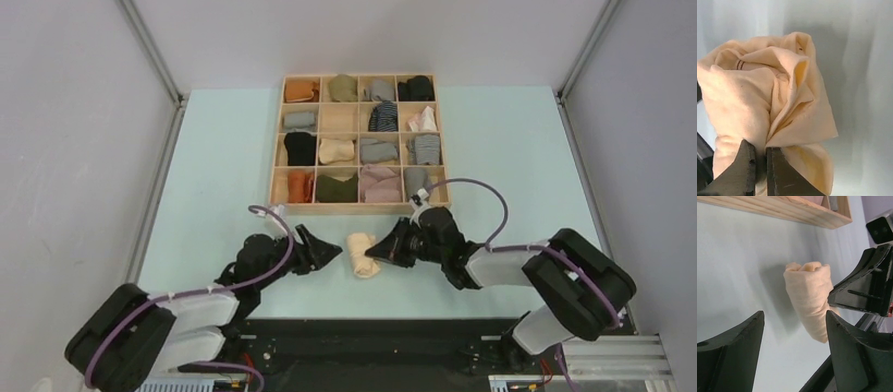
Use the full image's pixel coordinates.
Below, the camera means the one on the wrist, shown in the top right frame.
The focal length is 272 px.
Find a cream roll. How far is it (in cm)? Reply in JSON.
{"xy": [763, 97], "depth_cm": 13.4}
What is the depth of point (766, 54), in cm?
14.0
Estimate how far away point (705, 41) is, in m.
0.301
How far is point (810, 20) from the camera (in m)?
0.160
